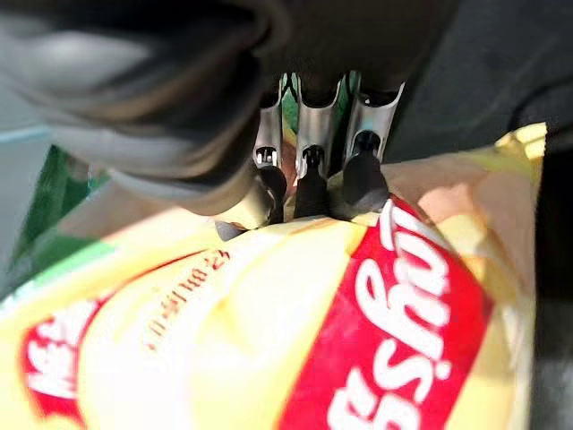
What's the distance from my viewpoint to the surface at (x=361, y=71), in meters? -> 0.079 m.
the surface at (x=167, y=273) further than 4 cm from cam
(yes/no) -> Yes.
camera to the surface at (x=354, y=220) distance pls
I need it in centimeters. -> 8.9 cm or so.
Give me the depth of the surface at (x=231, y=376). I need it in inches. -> 2.7 in from the camera.
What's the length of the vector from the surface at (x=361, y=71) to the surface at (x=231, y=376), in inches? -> It comes to 3.5 in.
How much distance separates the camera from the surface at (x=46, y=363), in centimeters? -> That's 9.9 cm.
